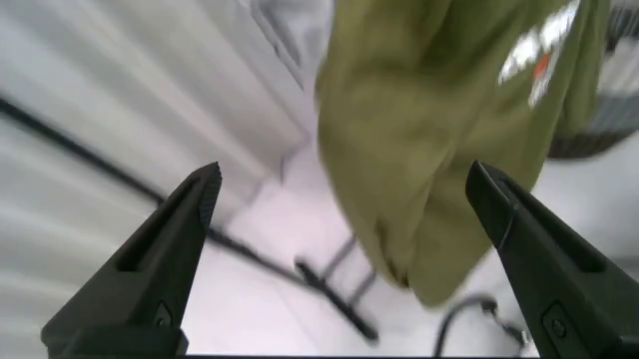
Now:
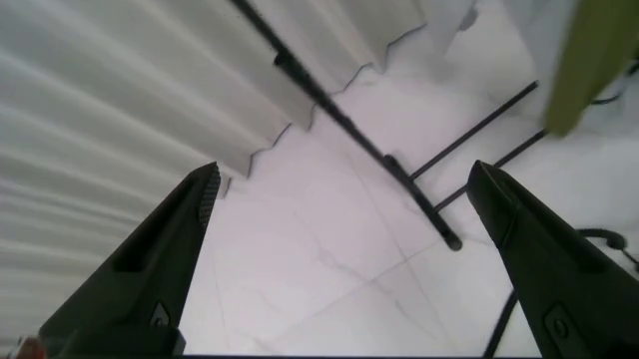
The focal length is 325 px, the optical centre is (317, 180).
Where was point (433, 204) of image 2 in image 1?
[347, 301]
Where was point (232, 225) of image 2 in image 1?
out of view
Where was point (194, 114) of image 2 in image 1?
[89, 255]
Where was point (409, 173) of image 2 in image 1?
[320, 274]
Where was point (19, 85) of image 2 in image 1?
out of view
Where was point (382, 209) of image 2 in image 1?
[302, 317]
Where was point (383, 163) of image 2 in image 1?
[285, 277]
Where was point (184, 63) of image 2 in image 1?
[74, 207]
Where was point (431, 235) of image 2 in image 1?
[351, 334]
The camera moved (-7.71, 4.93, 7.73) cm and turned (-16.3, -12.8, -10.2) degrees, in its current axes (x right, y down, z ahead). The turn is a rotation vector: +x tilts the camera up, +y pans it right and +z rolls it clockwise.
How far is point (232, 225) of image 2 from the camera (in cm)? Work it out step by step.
Same point in image 1: out of view, so can't triangulate
Depth ≈ 156.3 cm
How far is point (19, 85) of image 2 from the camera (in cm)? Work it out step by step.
Same point in image 1: out of view, so can't triangulate
Depth ≈ 97.4 cm
